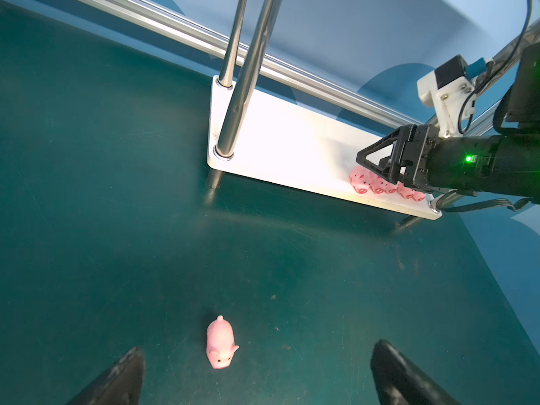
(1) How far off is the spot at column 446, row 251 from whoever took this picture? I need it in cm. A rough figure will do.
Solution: 56
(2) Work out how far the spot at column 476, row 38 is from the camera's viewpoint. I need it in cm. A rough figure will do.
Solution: 55
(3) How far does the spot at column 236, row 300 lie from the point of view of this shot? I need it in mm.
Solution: 285
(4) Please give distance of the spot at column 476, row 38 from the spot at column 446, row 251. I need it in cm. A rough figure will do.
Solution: 44
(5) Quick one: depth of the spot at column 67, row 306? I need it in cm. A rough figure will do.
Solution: 21
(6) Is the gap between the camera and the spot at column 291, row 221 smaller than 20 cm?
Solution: No
